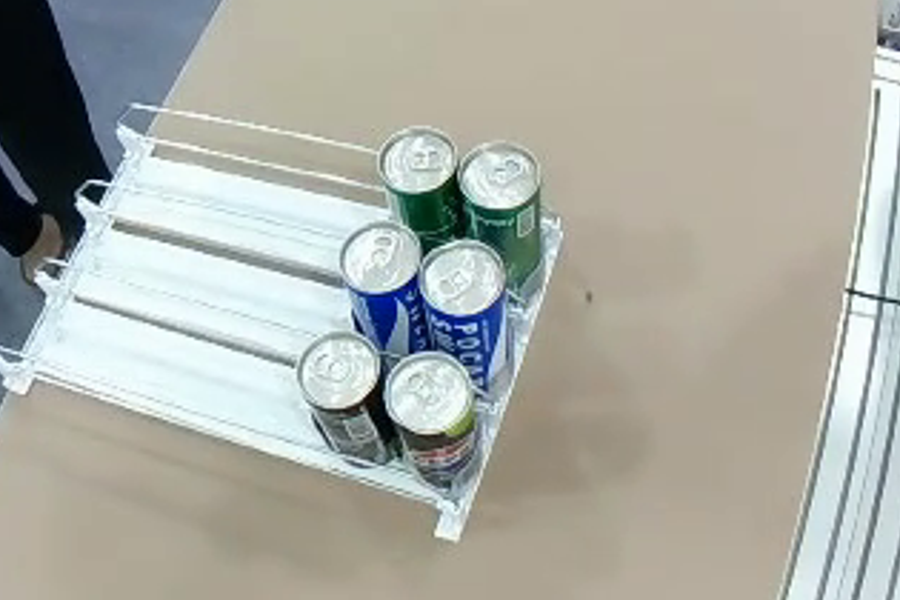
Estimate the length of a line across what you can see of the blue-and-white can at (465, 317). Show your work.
Actual size ≈ 4.7 cm
Opposite edges: (429, 320), (506, 314)
Apparent size = √((506 - 429)² + (320 - 314)²) = 77 px
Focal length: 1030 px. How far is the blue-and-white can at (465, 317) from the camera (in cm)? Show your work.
Depth = focal length · actual size / apparent size = 1030 · 4.7 / 77 = 62.9 cm
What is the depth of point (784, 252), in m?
0.719
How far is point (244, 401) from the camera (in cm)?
75.1
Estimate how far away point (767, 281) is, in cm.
71.2
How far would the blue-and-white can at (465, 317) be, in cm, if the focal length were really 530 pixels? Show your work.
Depth = focal length · actual size / apparent size = 530 · 4.7 / 77 = 32.4 cm
